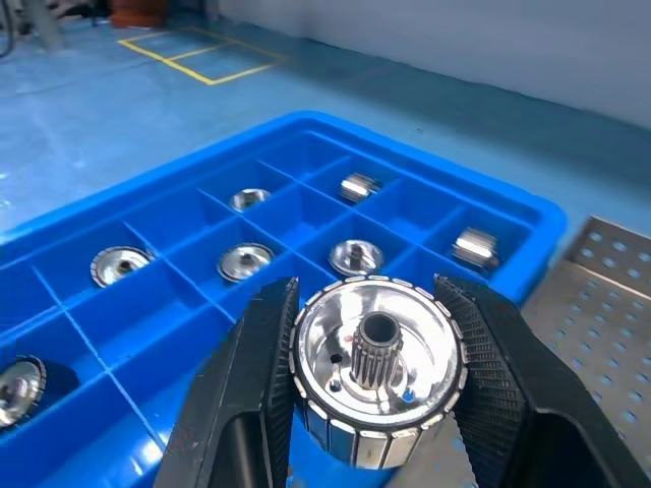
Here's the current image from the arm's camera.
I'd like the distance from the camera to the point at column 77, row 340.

22.8 centimetres

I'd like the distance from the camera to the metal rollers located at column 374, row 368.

7.3 centimetres

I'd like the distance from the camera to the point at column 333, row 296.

8.5 centimetres

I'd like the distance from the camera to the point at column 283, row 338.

7.3 centimetres

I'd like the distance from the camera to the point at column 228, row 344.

7.1 centimetres

